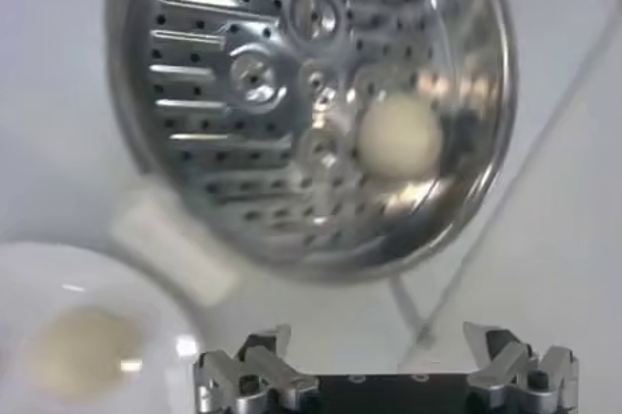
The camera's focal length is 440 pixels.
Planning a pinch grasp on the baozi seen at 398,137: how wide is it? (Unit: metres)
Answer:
Around 0.070 m.
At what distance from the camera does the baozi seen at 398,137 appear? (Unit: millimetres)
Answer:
Around 356 mm.
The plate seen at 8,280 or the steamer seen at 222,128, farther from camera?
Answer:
The plate.
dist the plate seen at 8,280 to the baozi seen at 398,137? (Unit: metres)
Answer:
Around 0.360 m.
